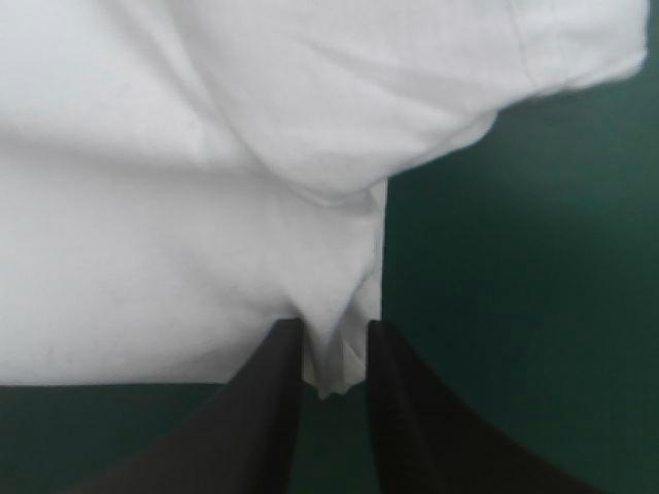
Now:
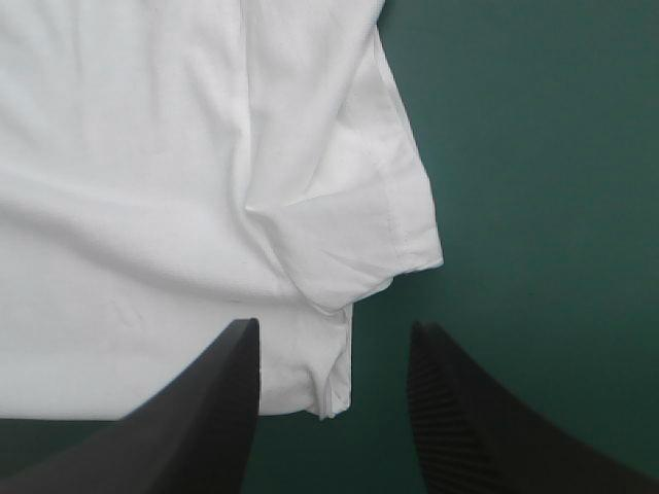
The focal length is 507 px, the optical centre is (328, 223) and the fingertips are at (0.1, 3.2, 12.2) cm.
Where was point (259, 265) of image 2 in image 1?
[161, 90]
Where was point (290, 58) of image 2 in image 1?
out of view
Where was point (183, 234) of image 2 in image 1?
out of view
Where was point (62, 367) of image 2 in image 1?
out of view
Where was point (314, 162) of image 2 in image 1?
out of view
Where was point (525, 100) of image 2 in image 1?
out of view
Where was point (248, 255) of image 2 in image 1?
[135, 68]
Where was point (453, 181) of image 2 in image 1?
out of view
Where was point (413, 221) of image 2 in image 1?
out of view
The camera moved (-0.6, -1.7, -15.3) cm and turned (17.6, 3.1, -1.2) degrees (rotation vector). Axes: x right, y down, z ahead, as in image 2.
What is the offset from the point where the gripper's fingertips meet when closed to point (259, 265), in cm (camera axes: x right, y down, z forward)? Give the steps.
In image 1: (161, 90)
Lens distortion: small
Without the rotation = (161, 90) rotated by (-17.6, -3.1, 1.2) degrees = (137, 244)
Disparity in x = 137 - 259 = -122 px
Pixels from centre = 137 - 328 = -191 px
Depth = (focal length * move right - pixels from centre * move ahead) / disparity = (507 * (-0.6) - (-191) * (-15.3)) / (-122) = (-304.2 - 2922.3) / (-122) = -3226.5 / (-122) = 26.4 cm
Right of the camera = (x - centre x) * depth / focal length = (259 - 328) * 26.4 / 507 = -3.6 cm
Down from the camera = (y - centre y) * depth / focal length = (265 - 223) * 26.4 / 507 = 2.2 cm
From the fingertips = (right, down, depth) - fingertips = (-3.6, 2.2, 26.4) - (0.1, 3.2, 12.2) = (-3.7, -1.0, 14.2) cm
Between the fingers? no
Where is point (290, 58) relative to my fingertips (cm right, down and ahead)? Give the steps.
In image 1: out of view, so can't triangulate
Estimated depth: about 26.2 cm
Right of the camera = (x - centre x) * depth / focal length = (290 - 328) * 26.2 / 507 = -2.0 cm
Down from the camera = (y - centre y) * depth / focal length = (58 - 223) * 26.2 / 507 = -8.5 cm
From the fingertips = (right, down, depth) - fingertips = (-2.0, -8.5, 26.2) - (0.1, 3.2, 12.2) = (-2.1, -11.7, 14.0) cm
Between the fingers? no
